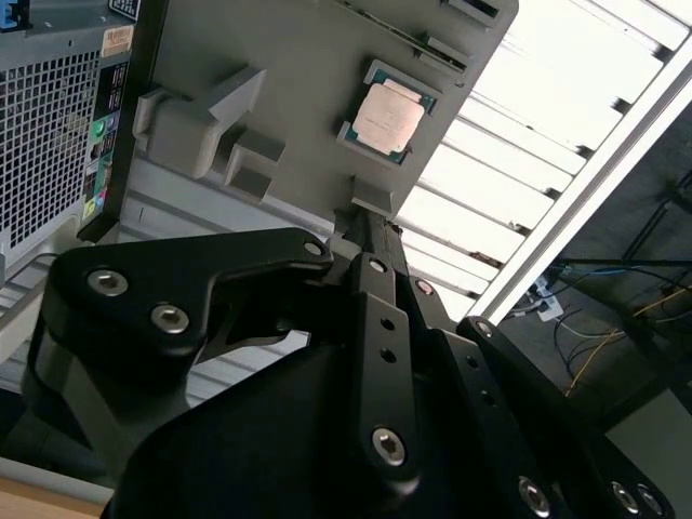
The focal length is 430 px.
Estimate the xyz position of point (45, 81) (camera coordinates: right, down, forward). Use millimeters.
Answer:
(-156, -92, 221)

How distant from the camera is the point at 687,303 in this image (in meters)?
1.393

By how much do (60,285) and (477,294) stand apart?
395 mm

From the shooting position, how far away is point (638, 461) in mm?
1563

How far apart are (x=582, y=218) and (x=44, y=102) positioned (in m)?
0.396

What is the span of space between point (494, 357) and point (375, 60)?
0.245 meters

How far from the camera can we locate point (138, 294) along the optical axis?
0.238 feet

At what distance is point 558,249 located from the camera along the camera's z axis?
38.4 centimetres

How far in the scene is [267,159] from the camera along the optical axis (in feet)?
1.003

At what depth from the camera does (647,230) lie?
1245 mm

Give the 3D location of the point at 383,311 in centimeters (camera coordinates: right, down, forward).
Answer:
(0.9, 1.2, 9.6)

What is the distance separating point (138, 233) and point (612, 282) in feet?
4.674

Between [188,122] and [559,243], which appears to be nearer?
[188,122]

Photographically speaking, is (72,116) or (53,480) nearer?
(72,116)

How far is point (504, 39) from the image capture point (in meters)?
0.298

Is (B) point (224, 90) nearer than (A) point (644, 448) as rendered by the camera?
Yes

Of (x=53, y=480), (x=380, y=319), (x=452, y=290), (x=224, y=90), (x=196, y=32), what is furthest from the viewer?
(x=53, y=480)

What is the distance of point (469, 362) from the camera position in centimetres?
9.5

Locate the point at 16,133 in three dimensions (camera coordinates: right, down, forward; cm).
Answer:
(-16.8, -6.4, 21.7)

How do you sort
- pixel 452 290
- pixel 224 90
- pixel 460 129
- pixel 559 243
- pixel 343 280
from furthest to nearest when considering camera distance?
pixel 452 290 → pixel 559 243 → pixel 460 129 → pixel 224 90 → pixel 343 280

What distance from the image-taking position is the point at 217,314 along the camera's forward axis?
0.312 feet

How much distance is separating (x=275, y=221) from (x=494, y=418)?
32.4 cm

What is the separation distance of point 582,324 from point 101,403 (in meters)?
1.656
